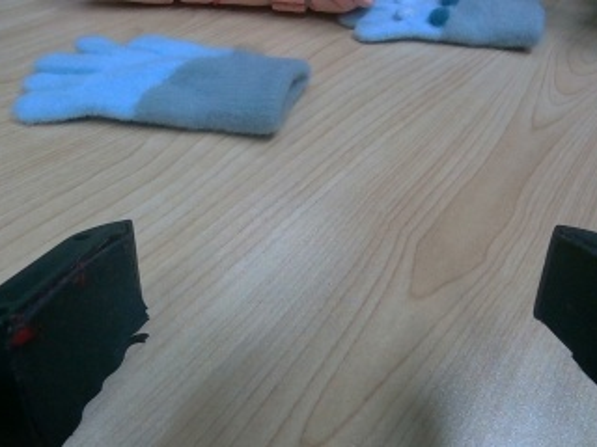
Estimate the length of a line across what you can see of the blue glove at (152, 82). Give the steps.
Actual span: about 13.3 cm
Opposite edges: (28, 77), (302, 89)
Span in pixels = sqrt((302 - 28)^2 + (89 - 77)^2) = 274 px
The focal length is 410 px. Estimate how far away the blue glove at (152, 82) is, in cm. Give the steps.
Depth = focal length * actual span / span in pixels = 410 * 13.3 / 274 = 19.9 cm
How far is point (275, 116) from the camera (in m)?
0.176
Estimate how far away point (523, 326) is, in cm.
12.8
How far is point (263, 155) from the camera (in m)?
0.175
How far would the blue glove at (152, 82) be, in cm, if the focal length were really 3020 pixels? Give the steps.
Depth = focal length * actual span / span in pixels = 3020 * 13.3 / 274 = 146.6 cm
